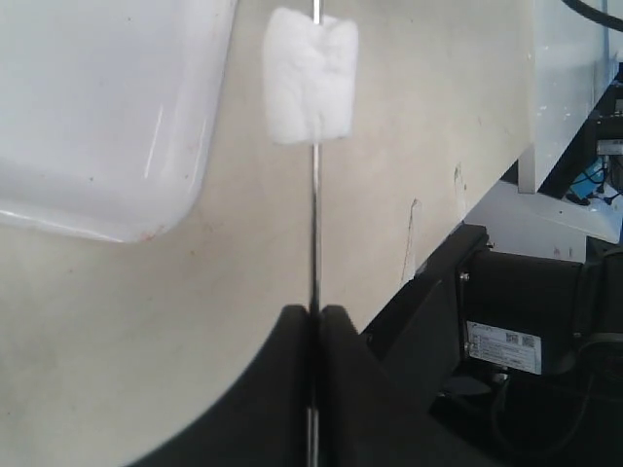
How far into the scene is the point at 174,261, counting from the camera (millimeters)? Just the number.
197
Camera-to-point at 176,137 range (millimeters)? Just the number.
193
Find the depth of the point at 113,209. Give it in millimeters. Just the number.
171
